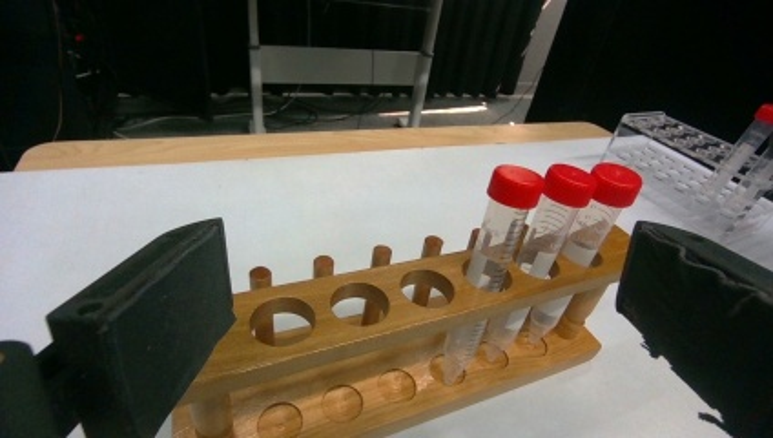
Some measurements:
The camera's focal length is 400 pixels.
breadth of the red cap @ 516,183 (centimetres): 1.9
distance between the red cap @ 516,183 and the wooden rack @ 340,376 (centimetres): 13.1
